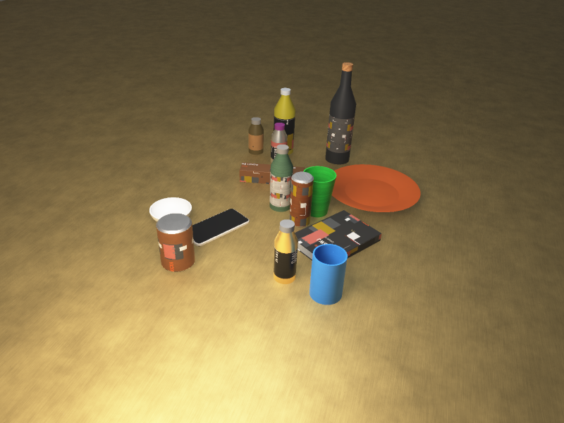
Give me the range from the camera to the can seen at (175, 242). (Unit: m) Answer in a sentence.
From the lens, the can seen at (175, 242) is about 1.0 m away.
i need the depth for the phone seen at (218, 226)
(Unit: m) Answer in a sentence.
The phone seen at (218, 226) appears at a camera distance of 1.2 m.
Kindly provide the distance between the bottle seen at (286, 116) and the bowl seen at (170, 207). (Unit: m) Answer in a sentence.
The 3D distance between the bottle seen at (286, 116) and the bowl seen at (170, 207) comes to 0.5 m.
